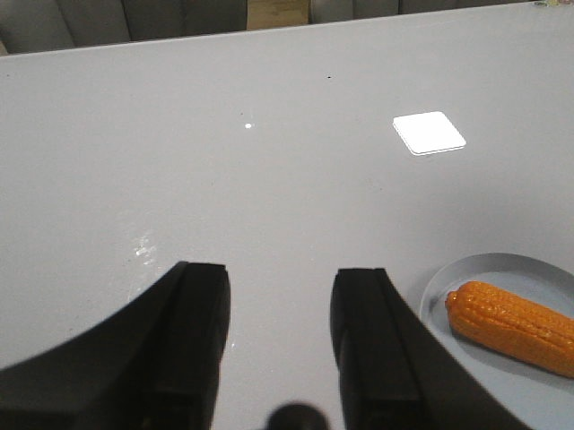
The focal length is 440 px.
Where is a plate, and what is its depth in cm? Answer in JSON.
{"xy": [539, 396], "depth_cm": 35.1}
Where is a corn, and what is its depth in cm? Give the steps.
Pixel: (507, 322)
Edges: (503, 353), (525, 299)
Size in pixels = √((525 - 503)² + (353 - 299)²) = 58 px
True size ≈ 4.8 cm
Depth = focal length · true size / size in pixels = 440 · 4.8 / 58 = 36.4 cm
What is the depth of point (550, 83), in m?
0.685
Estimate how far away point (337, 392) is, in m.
0.354
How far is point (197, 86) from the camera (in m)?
0.680
